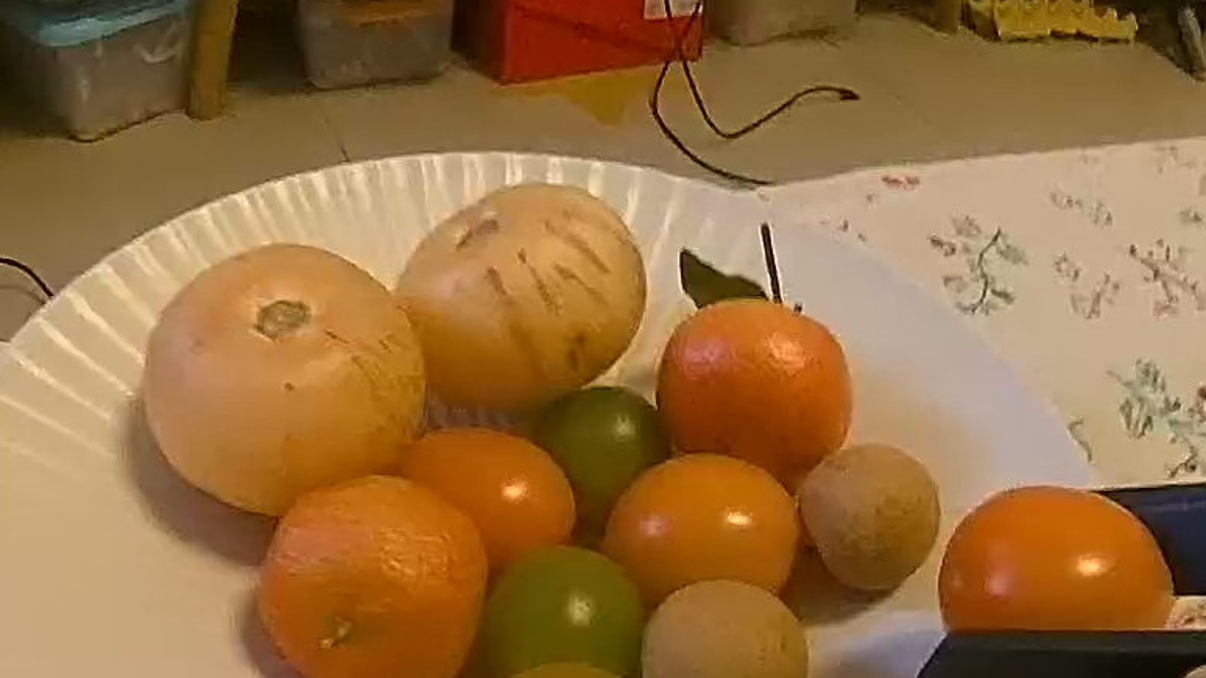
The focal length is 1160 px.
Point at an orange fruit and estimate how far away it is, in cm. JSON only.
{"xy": [370, 597], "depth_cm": 18.1}
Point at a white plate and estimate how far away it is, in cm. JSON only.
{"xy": [92, 653], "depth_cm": 17.8}
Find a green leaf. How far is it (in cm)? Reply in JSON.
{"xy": [708, 279], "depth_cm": 23.3}
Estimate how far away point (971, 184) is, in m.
0.366
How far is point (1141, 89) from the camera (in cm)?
127.2
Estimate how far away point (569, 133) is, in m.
1.037
